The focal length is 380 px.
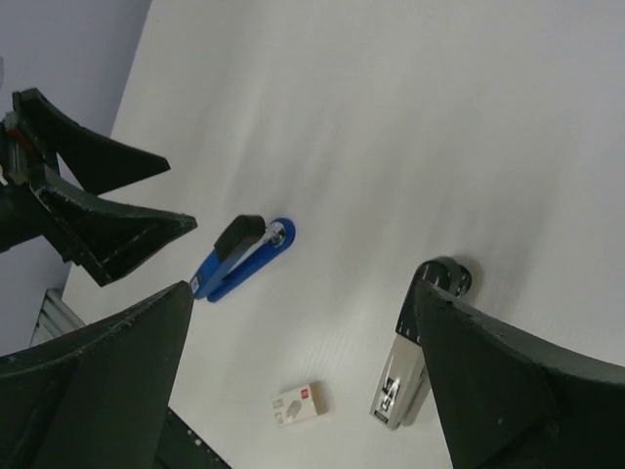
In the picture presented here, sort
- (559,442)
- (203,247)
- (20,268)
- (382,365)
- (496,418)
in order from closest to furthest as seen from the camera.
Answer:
(559,442) < (496,418) < (382,365) < (203,247) < (20,268)

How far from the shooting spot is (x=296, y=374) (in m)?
0.400

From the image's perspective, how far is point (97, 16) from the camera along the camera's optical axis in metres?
0.684

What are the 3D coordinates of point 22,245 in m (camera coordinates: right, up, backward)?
(-0.539, -0.015, -0.705)

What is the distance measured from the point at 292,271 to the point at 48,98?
0.580 meters

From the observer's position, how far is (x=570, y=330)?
273 millimetres

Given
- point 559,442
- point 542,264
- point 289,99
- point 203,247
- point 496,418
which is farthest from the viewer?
point 203,247

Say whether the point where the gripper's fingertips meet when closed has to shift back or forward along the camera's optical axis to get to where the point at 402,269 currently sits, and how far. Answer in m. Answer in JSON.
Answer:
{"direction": "forward", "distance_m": 0.202}

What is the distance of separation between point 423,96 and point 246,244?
228 mm

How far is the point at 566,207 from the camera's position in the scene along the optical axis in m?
0.286

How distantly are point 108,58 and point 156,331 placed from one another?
78.7 centimetres

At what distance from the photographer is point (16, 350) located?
2.459ft

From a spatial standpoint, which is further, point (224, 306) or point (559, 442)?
point (224, 306)

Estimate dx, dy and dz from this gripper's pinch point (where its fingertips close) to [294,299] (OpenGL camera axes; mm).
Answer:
(-16, -47, -266)

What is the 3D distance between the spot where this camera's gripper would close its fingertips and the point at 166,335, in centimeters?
5.2

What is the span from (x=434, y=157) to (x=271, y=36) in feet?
0.957

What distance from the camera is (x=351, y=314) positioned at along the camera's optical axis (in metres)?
0.374

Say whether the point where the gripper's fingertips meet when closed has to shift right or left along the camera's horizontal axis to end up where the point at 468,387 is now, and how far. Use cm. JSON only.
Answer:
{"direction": "right", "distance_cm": 4.5}

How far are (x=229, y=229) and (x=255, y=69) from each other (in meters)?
0.239

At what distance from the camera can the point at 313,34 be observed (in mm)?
456

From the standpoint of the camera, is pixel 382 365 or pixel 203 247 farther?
pixel 203 247

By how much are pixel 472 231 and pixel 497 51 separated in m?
0.161

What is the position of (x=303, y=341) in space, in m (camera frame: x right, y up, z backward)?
(-0.010, -0.109, -0.401)

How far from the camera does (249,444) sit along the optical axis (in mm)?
420

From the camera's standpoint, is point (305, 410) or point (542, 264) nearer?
point (542, 264)

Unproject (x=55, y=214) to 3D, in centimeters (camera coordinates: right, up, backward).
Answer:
(-16.1, 1.5, -23.7)

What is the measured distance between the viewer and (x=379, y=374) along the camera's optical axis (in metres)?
0.349
